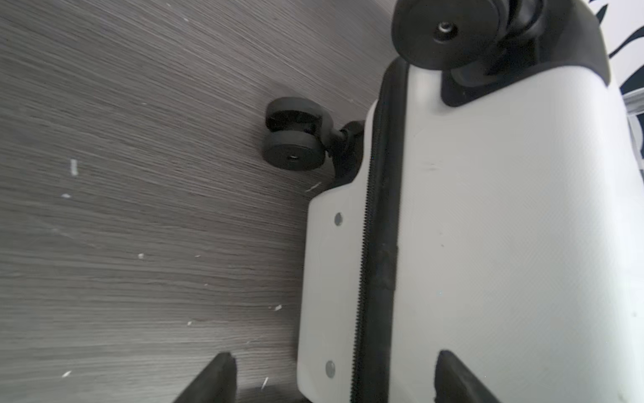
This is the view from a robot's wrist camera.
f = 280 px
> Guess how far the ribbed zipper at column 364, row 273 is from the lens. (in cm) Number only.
17.1
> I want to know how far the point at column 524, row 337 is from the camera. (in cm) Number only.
11.0
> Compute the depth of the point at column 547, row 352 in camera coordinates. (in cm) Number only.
10.4
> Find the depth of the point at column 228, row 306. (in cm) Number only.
23.0
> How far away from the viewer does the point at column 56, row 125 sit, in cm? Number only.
19.0
